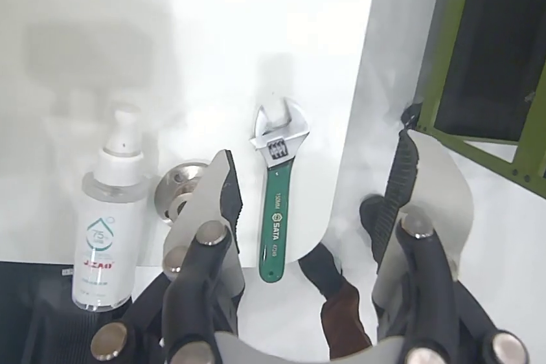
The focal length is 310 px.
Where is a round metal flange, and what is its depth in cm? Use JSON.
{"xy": [176, 190], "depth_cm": 21.9}
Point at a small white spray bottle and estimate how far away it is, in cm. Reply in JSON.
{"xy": [109, 228], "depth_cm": 19.3}
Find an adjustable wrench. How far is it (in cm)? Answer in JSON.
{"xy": [276, 208], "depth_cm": 24.0}
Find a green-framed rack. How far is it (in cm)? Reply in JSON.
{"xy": [497, 54], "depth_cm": 76.1}
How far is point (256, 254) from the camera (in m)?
0.262
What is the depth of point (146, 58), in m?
0.198
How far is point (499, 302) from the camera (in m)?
1.265
